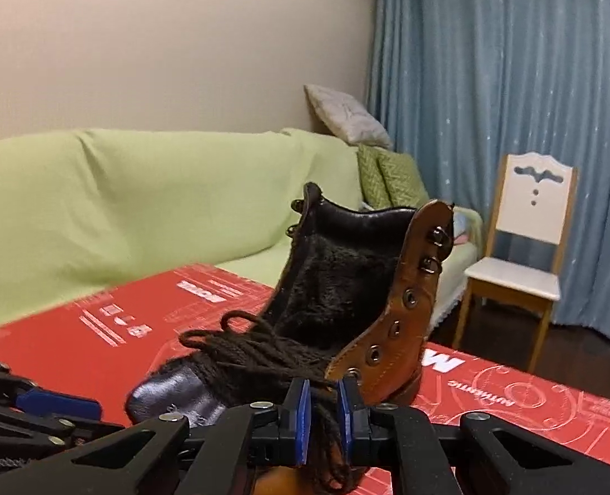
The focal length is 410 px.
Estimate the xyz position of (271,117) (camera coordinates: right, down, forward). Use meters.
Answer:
(-0.165, -0.642, 1.973)

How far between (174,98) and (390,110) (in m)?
1.422

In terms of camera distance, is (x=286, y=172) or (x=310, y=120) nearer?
(x=286, y=172)

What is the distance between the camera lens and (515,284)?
58.51 inches

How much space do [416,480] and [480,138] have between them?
241.1 cm

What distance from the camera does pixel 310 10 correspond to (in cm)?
200.2

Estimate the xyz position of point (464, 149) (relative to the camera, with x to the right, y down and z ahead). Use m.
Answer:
(0.922, -0.590, 2.262)

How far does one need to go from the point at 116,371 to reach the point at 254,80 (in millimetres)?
1720

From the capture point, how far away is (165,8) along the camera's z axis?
4.473ft

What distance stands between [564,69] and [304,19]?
1.447 metres

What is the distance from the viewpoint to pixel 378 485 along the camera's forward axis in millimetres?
251

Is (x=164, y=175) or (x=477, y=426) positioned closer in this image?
(x=477, y=426)

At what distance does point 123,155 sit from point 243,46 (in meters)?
0.948

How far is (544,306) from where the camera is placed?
4.674 ft

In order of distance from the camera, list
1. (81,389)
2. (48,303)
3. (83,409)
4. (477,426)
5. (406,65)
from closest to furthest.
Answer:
(477,426) → (83,409) → (81,389) → (48,303) → (406,65)

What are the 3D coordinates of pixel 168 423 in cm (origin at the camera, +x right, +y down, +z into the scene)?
(-3.1, 3.9, 8.4)

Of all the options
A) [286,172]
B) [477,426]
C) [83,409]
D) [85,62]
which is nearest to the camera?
[477,426]

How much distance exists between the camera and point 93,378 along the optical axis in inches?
13.73

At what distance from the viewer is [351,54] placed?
7.792 ft

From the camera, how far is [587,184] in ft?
6.158

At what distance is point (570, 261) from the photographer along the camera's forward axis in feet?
6.550

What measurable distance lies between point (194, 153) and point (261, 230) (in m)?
0.421
